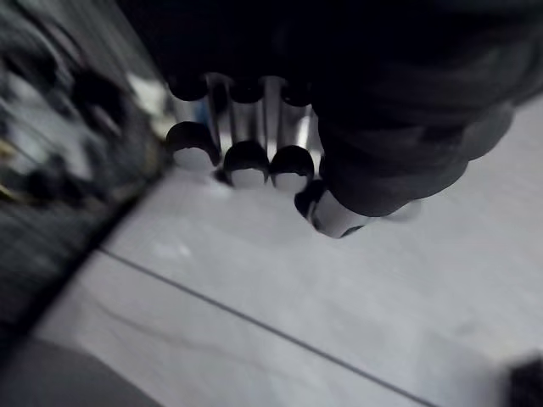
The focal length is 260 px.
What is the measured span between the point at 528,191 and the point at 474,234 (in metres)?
0.226

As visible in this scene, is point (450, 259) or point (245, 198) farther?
point (245, 198)

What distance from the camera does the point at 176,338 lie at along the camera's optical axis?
0.490 meters

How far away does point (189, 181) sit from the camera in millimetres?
733

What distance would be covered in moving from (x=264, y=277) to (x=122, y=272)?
0.327m

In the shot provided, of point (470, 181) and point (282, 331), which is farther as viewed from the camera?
point (470, 181)

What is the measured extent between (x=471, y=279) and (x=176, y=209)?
699 mm

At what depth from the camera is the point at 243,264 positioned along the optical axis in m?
0.571

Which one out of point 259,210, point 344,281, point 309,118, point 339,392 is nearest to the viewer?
point 309,118

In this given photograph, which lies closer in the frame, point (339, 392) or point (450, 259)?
point (339, 392)

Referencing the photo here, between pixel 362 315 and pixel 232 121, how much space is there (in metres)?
0.489

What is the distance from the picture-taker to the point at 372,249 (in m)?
0.573

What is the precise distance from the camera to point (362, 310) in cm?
49.8

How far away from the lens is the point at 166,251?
1.979ft

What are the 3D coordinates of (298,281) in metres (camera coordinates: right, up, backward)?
(0.039, -0.148, -0.540)

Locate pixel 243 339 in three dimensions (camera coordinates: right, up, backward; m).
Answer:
(-0.070, -0.243, -0.482)

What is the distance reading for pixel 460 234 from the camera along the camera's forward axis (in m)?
0.585

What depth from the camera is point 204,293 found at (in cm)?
53.9

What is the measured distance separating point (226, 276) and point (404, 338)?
366 mm

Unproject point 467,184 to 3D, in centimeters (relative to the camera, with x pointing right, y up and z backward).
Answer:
(49.4, 7.1, -67.1)

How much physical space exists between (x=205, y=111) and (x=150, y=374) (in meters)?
0.529

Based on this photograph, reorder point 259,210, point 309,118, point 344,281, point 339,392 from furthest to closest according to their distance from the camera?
point 259,210 > point 344,281 > point 339,392 > point 309,118

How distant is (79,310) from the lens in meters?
0.533
